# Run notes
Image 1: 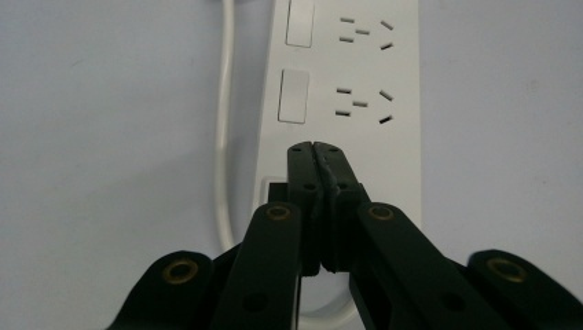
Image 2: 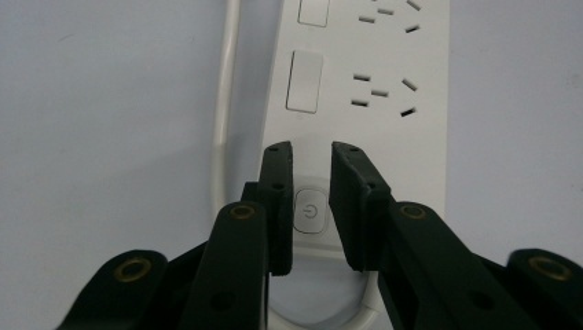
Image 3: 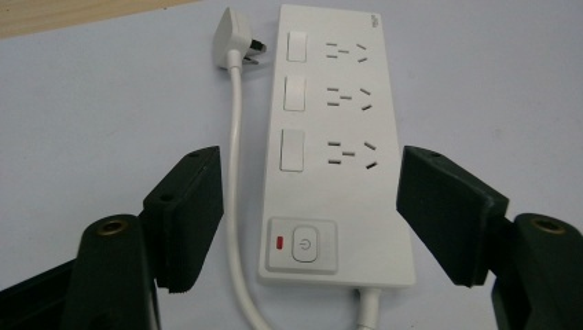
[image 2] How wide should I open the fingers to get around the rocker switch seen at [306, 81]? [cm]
1.4 cm.
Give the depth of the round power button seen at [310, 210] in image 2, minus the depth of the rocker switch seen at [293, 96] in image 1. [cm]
-3.1 cm.
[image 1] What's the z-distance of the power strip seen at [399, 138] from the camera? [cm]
15.5 cm.
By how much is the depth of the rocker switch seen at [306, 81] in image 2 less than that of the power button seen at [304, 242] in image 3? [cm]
2.4 cm.
